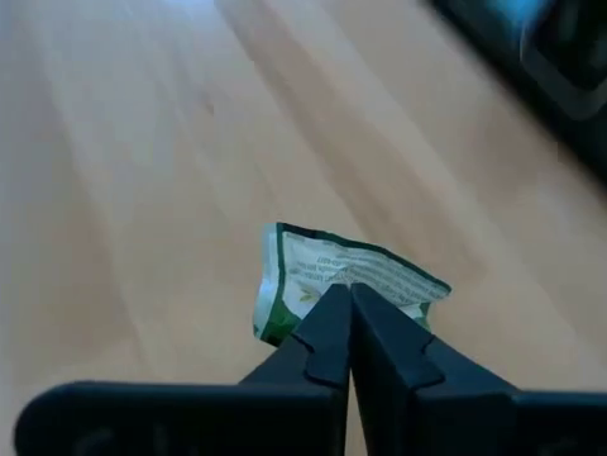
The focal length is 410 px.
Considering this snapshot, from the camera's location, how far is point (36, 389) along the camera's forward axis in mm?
133

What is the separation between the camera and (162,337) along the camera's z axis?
13.8 centimetres

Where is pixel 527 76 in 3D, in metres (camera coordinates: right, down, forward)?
(0.095, -0.064, 0.175)

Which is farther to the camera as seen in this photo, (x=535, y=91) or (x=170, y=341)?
(x=535, y=91)

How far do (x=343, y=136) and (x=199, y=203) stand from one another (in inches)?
2.49

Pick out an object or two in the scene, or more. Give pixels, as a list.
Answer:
- sachet (337, 279)

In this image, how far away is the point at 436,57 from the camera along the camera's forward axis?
0.181 m

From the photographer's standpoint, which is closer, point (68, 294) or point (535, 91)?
point (68, 294)

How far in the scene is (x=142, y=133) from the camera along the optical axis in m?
0.171

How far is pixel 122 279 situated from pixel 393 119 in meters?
0.122

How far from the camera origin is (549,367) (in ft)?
0.424

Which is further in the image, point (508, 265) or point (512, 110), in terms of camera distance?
point (512, 110)

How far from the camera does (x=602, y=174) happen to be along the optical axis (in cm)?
15.6

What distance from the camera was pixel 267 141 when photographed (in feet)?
0.547

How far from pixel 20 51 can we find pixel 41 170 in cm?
7.1

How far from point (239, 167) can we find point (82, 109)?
78 mm

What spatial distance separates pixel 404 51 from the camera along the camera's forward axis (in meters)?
0.183

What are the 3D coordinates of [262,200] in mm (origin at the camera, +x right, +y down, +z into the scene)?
(-16, -10, 156)
